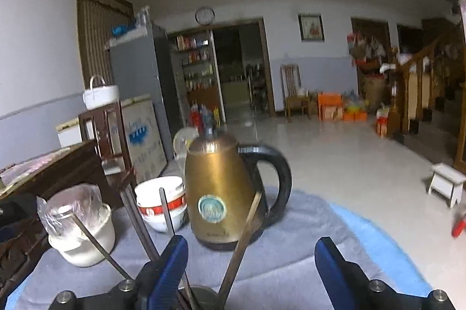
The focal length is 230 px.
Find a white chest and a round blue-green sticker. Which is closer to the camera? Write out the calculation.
White chest: at (144, 137), depth: about 213.5 cm
Round blue-green sticker: at (211, 208), depth: about 40.7 cm
Comparison: 40.7 < 213.5
Closer: round blue-green sticker
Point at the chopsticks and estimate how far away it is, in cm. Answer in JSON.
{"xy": [237, 251], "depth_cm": 21.8}
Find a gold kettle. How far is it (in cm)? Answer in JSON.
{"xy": [220, 190], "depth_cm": 40.3}
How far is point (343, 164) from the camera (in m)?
2.18
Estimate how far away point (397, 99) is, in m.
2.43
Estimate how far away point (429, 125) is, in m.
2.23
